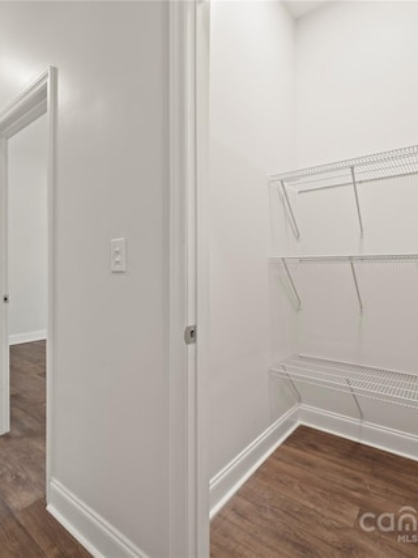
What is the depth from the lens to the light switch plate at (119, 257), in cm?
118.7
